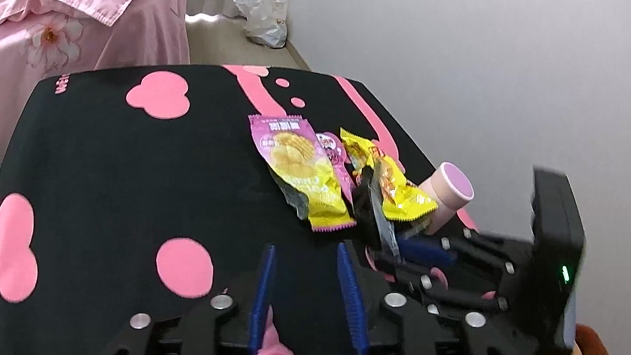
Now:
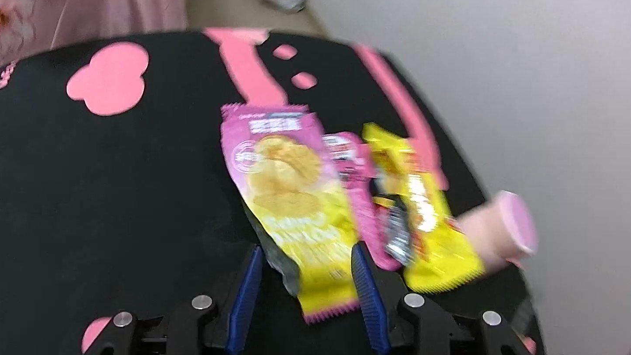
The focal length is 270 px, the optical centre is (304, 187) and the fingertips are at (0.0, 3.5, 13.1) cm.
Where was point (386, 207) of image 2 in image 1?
[360, 174]
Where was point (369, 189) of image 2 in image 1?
[347, 168]
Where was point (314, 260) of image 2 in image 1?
[316, 198]
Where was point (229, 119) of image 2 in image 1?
[255, 122]
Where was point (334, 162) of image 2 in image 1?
[323, 148]
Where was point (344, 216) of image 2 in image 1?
[332, 178]
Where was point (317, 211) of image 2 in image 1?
[314, 175]
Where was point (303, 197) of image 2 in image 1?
[305, 167]
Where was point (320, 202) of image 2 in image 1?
[316, 170]
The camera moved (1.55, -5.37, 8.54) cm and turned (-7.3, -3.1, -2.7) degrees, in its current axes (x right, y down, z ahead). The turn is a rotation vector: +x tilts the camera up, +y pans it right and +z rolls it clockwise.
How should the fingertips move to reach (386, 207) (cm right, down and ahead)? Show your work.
Match in image 1: (360, 174)
Lens distortion: small
Corrected for the turn = (360, 174) rotated by (7.3, 3.1, 2.7) degrees = (378, 142)
Disparity in y = 142 - 207 = -65 px
Pixels from centre = 142 - 187 = -45 px
Depth = (focal length · move down - pixels from centre · move ahead) / disparity = (270 · (-5.37) - (-45) · 8.54) / (-65) = (-1449.9 - (-384.3)) / (-65) = -1065.6 / (-65) = 16.4 cm
Right of the camera ≈ 5.2 cm
Down from the camera ≈ 1.3 cm
From the fingertips = (right, down, depth) - fingertips = (5.2, 1.3, 16.4) - (0.0, 3.5, 13.1) = (5.2, -2.2, 3.3) cm
Between the fingers? no
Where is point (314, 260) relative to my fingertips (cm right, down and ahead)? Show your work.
Match in image 1: (316, 198)
Lens distortion: small
Corrected for the turn = (316, 198) rotated by (7.3, 3.1, 2.7) degrees = (331, 164)
Disparity in y = 164 - 260 = -96 px
Pixels from centre = 164 - 187 = -23 px
Depth = (focal length · move down - pixels from centre · move ahead) / disparity = (270 · (-5.37) - (-23) · 8.54) / (-96) = (-1449.9 - (-196.42)) / (-96) = -1253.48 / (-96) = 13.1 cm
Right of the camera = (x - centre x) · depth / focal length = (314 - 304) · 13.1 / 270 = 0.5 cm
Down from the camera = (y - centre y) · depth / focal length = (260 - 187) · 13.1 / 270 = 3.5 cm
From the fingertips = (right, down, depth) - fingertips = (0.5, 3.5, 13.1) - (0.0, 3.5, 13.1) = (0.5, 0.0, 0.0) cm
Between the fingers? yes
